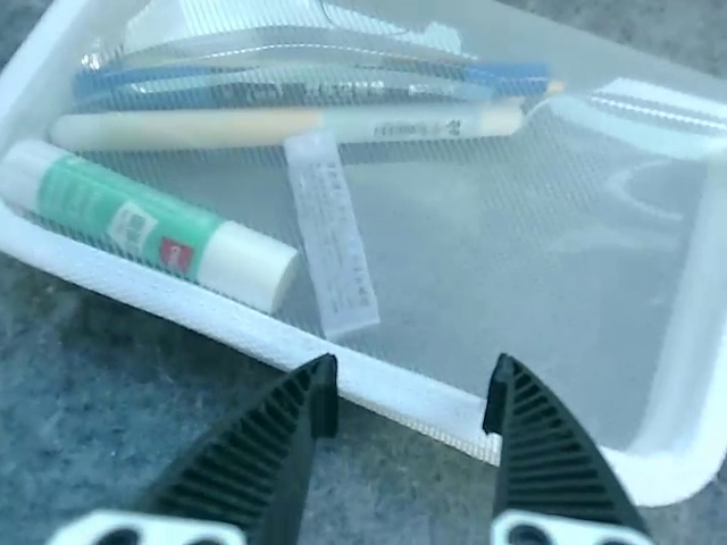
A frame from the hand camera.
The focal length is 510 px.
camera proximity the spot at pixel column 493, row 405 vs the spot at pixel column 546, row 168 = the spot at pixel column 493, row 405
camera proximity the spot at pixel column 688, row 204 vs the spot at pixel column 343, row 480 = the spot at pixel column 343, row 480
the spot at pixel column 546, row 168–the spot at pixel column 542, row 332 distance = 0.055 m
